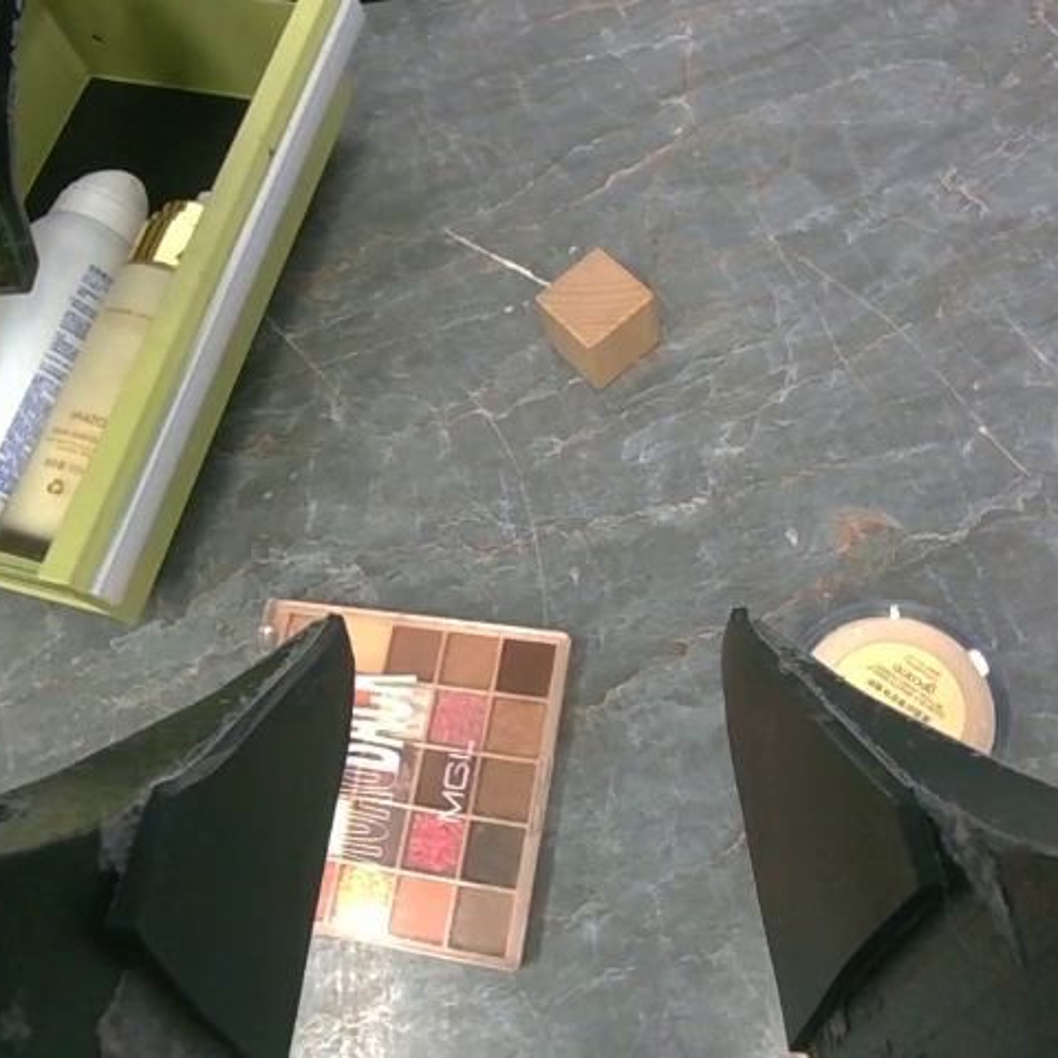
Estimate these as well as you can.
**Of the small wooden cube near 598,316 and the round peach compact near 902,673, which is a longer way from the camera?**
small wooden cube

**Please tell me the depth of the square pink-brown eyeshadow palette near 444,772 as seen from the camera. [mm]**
297

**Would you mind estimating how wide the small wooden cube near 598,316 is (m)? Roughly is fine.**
0.04

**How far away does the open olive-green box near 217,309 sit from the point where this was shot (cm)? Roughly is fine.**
31

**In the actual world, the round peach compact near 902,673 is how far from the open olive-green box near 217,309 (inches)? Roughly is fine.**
9

